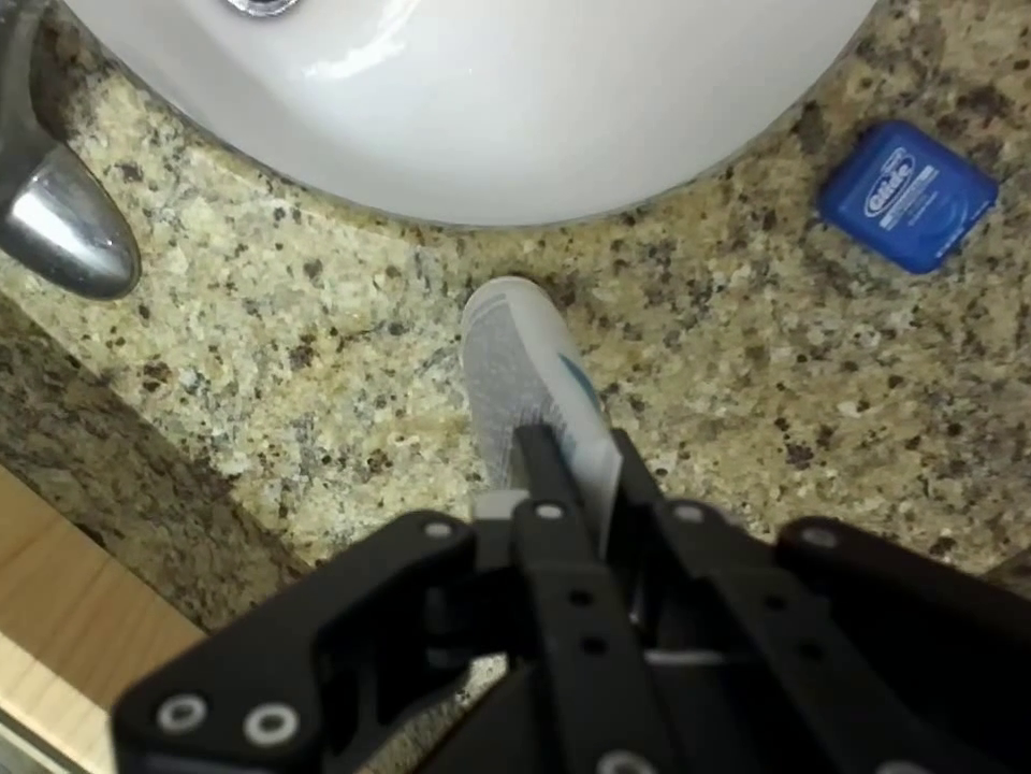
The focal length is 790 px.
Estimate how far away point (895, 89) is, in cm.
28.7
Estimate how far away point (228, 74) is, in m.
0.308
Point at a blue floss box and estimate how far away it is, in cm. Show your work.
Pixel: (909, 197)
Endpoints: (845, 157), (965, 235)
Span in pixels = sqrt((965 - 845)^2 + (235 - 157)^2) = 143 px
Actual span: about 5.2 cm
Depth = focal length * actual span / span in pixels = 790 * 5.2 / 143 = 28.7 cm
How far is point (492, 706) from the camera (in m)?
0.088
